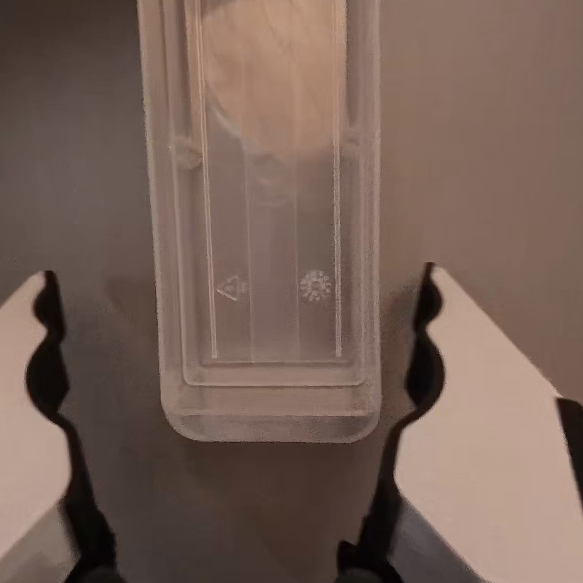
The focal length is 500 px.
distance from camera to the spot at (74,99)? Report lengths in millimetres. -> Roughly 156 millimetres.
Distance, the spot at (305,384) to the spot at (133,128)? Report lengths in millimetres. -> Roughly 98 millimetres.
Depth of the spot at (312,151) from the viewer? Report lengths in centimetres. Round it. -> Roughly 16 centimetres.
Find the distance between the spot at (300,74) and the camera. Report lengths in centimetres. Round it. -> Roughly 16 centimetres.
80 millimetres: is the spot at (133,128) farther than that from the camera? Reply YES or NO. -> YES.
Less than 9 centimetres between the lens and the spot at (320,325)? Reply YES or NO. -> NO.
